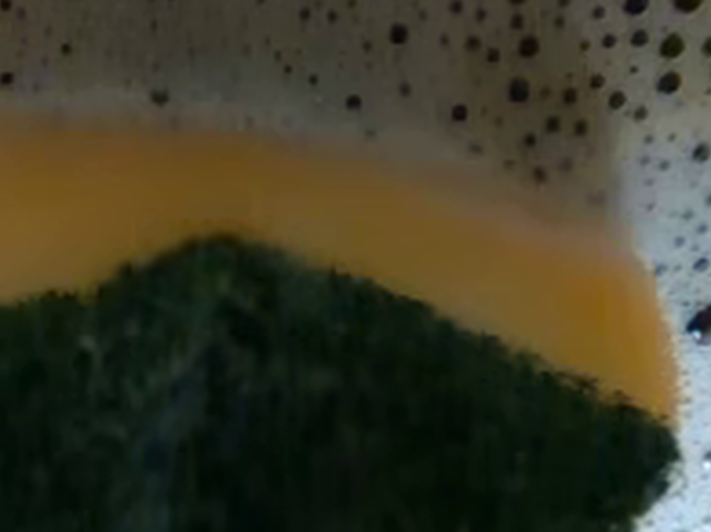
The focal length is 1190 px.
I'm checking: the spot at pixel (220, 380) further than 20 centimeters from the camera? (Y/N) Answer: N
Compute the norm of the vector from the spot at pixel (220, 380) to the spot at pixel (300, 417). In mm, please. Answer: ~6 millimeters
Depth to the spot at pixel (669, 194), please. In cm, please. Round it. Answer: ~10 centimeters
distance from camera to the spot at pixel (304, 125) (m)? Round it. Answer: ~0.09 meters
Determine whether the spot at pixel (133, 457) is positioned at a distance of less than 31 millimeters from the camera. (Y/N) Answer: N
